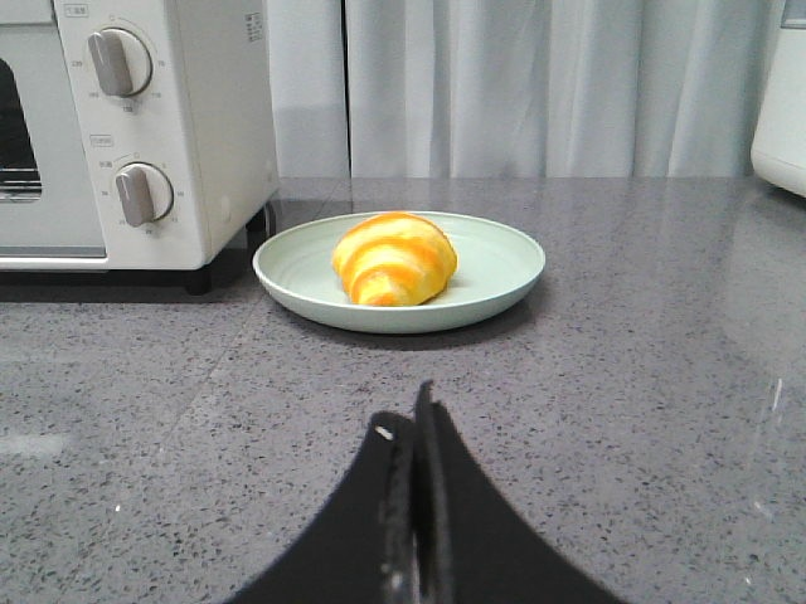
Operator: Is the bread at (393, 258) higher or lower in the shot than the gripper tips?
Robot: higher
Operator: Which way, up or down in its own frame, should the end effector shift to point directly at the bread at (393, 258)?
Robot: down
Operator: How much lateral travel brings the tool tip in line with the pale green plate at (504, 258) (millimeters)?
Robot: right by 72 mm
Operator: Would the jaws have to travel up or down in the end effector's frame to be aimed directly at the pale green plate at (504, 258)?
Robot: down
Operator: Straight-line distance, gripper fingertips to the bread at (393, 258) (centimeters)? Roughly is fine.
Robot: roughly 27 cm
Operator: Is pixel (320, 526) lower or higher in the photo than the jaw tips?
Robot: lower
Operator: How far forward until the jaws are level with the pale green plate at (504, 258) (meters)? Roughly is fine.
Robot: roughly 0.34 m
